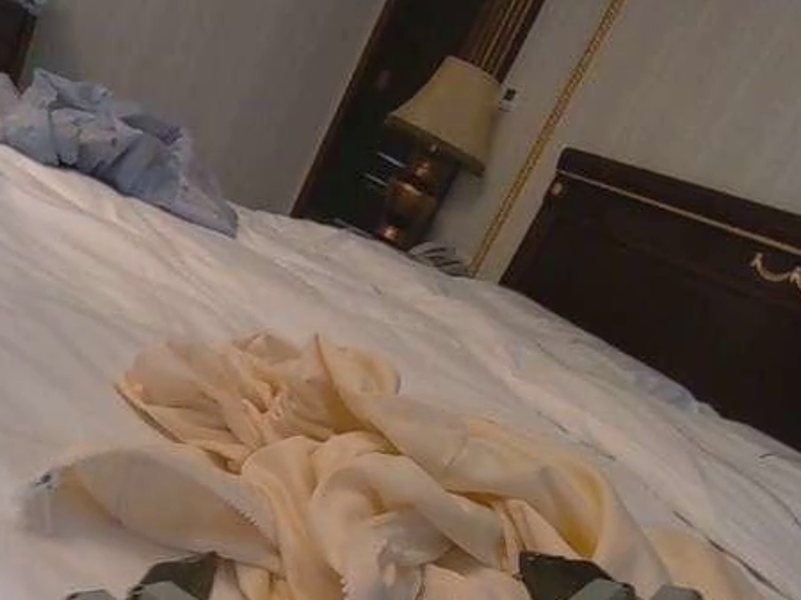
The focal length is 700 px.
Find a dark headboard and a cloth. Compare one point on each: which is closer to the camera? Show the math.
Dark headboard: at (712, 285), depth ≈ 195.6 cm
Cloth: at (365, 504), depth ≈ 32.2 cm
Comparison: 32.2 < 195.6
Closer: cloth
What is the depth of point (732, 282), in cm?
191.7
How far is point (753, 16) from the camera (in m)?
2.064
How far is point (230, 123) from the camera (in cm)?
362.9
